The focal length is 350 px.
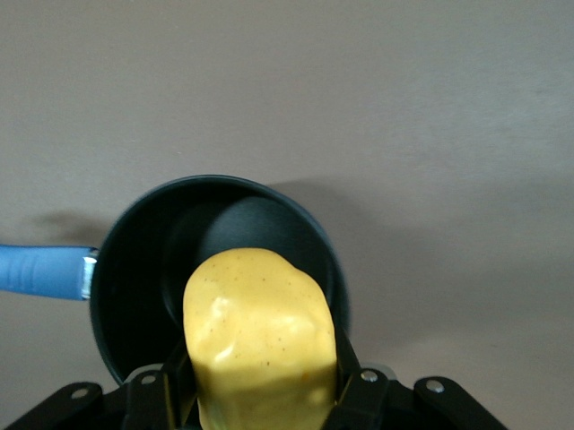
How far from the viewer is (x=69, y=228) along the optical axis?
318mm

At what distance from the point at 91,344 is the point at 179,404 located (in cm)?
25.6

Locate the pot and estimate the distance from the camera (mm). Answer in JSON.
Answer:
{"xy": [134, 296], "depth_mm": 266}

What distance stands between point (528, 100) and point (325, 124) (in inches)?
6.14

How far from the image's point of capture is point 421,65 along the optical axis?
27.1 cm

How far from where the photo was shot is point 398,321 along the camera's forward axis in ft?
0.939

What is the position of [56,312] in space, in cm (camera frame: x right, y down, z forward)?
(-22.1, 9.1, 32.7)

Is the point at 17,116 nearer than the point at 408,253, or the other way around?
the point at 408,253

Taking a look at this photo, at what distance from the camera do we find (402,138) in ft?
0.906

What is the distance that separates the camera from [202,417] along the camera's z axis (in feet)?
0.417

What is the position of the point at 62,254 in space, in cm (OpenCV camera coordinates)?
(-15.5, 2.6, 23.4)

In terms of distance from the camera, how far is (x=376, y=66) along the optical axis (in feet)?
0.904

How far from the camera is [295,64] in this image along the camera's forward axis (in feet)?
0.927

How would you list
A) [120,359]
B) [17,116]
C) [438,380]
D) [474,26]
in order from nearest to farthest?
[438,380], [120,359], [474,26], [17,116]

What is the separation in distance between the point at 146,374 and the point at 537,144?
302 mm

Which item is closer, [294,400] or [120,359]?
[294,400]

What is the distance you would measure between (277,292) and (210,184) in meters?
0.115

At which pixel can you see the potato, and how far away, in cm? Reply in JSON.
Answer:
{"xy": [260, 331], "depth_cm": 11.9}

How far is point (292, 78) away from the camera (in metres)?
0.284
